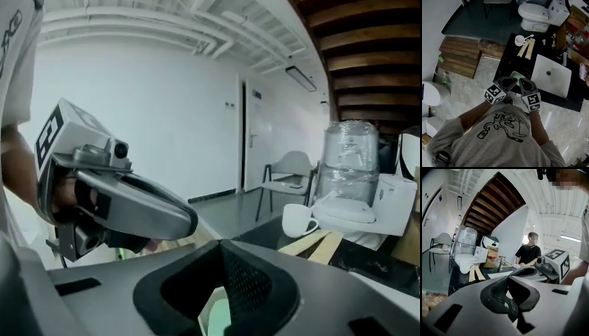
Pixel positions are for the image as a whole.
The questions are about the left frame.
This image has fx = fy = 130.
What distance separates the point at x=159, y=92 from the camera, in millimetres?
Around 1562 mm.
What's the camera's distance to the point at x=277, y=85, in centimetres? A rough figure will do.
Around 251 cm.
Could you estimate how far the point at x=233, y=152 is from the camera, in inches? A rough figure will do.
Around 88 in.
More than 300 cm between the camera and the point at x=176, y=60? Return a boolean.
False
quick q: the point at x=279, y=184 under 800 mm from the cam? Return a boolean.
False
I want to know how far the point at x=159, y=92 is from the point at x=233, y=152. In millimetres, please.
Around 1420 mm.
